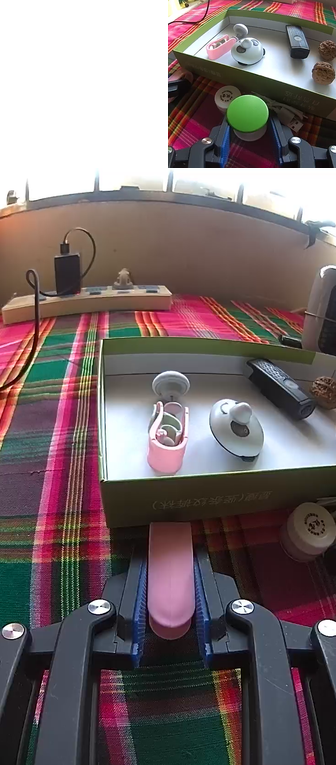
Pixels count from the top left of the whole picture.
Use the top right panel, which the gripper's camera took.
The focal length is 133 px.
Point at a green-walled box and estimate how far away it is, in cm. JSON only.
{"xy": [272, 86], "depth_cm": 11.8}
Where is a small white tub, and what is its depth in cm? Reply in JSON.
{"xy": [227, 97], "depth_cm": 12.5}
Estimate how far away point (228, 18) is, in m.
0.246
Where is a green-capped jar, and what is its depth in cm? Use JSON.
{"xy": [248, 116], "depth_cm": 9.9}
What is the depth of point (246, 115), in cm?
10.0
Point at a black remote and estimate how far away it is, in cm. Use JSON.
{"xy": [297, 41], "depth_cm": 16.7}
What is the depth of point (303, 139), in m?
0.111
